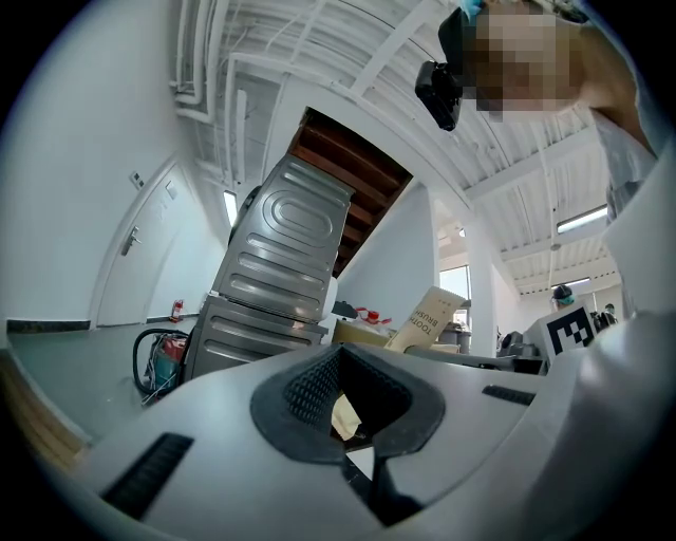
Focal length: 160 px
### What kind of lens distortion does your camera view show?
Strong fisheye distortion

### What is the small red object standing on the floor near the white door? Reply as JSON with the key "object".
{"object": "fire extinguisher"}

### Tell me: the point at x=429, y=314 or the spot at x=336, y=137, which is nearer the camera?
The point at x=429, y=314

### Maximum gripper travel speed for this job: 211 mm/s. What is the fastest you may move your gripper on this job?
211 mm/s

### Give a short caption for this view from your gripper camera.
Gripper's fisheye view of a white-walled workspace

